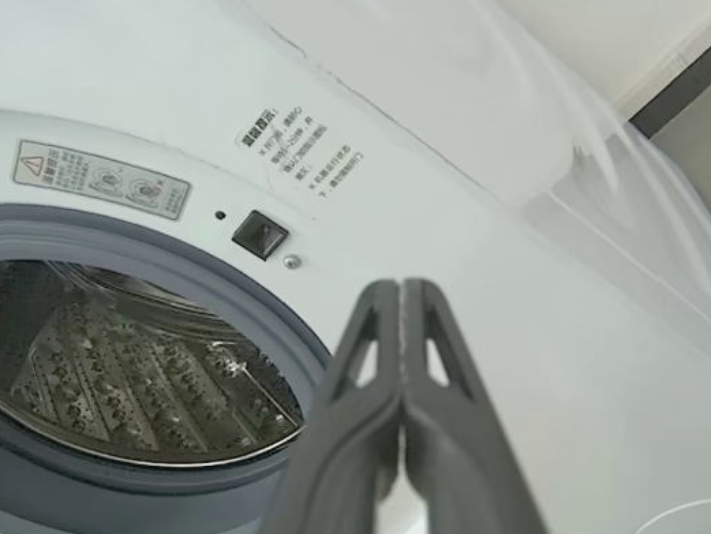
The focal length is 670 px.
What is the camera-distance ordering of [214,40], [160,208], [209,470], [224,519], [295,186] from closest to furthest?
[214,40], [295,186], [160,208], [224,519], [209,470]

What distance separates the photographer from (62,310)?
0.806m

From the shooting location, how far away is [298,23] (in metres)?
0.289

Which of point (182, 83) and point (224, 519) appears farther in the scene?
point (224, 519)

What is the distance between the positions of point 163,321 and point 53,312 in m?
0.145

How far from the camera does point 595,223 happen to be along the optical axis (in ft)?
1.284

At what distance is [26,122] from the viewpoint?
31.4 cm

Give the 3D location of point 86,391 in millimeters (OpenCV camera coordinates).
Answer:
(-294, 136, 752)

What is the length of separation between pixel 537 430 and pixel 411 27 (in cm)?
25.6

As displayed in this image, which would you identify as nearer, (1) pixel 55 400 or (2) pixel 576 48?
(1) pixel 55 400

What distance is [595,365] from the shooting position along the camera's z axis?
367mm

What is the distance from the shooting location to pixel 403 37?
0.386 meters

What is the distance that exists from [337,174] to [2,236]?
0.185m

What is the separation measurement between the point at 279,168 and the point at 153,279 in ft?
0.365

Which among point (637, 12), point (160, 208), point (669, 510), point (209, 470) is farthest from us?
point (637, 12)

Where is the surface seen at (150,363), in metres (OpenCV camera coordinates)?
(-0.250, 0.118, 0.838)

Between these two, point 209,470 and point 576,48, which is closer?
point 209,470

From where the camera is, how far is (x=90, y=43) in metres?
0.271

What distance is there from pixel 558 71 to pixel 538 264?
0.462 metres

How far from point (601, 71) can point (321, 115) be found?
702 mm

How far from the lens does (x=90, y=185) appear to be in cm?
33.5

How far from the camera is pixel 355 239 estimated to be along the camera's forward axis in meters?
0.321

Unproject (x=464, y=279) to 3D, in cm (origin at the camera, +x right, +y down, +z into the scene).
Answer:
(5.4, 0.6, 33.3)
